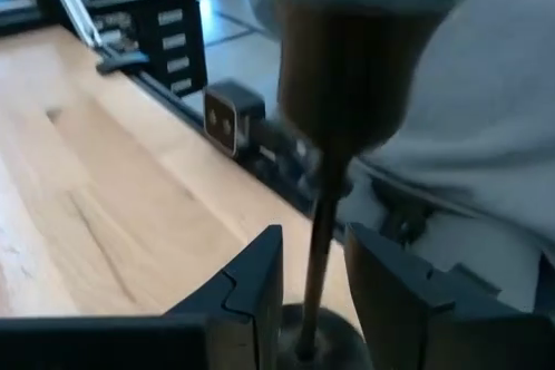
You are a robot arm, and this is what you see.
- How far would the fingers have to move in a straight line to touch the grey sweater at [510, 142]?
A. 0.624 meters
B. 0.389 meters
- B. 0.389 meters
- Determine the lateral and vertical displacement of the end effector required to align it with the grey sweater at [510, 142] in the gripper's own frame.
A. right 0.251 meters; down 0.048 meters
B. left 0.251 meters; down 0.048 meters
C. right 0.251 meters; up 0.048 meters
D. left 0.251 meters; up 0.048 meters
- A. right 0.251 meters; down 0.048 meters
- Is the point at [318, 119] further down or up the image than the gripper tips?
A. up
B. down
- A. up
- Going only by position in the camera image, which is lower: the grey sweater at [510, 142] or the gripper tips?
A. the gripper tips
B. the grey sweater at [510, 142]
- A. the gripper tips
